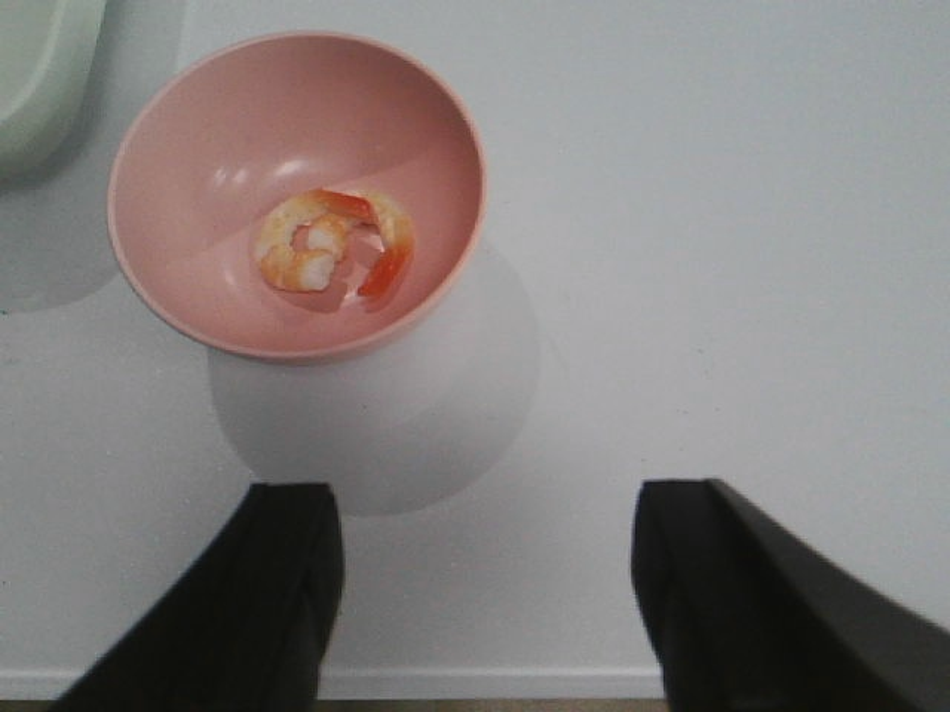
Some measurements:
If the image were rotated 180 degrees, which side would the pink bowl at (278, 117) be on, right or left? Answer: right
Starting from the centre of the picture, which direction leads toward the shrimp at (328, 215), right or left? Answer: left
